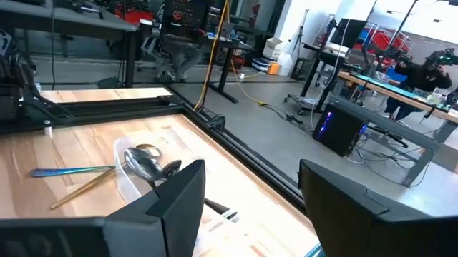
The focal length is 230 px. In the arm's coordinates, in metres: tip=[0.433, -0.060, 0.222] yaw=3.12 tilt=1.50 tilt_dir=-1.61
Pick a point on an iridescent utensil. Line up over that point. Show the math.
Iridescent utensil: at (37, 172)
Spot straight below the gripper: below the image
Error right in the image ~ -0.267 m
Error up in the image ~ 0.198 m
Image right, in the arm's axes = (cos(yaw), sin(yaw)) = (cos(3.12), sin(3.12)) = (-1.000, 0.022)
Image up, in the arm's axes = (-sin(yaw), cos(yaw)) = (-0.022, -1.000)
Move = error right * image right + error up * image up = -0.267 * (-1.000, 0.022) + 0.198 * (-0.022, -1.000) = (0.263, -0.204) m
New position = tip + move = (0.433, -0.060) + (0.263, -0.204) = (0.696, -0.264) m
Length of the move = sqrt(0.263**2 + (-0.204)**2) = 0.333 m
Lined up before moving (within 0.02 m)? 0.333 >= 0.02, so no
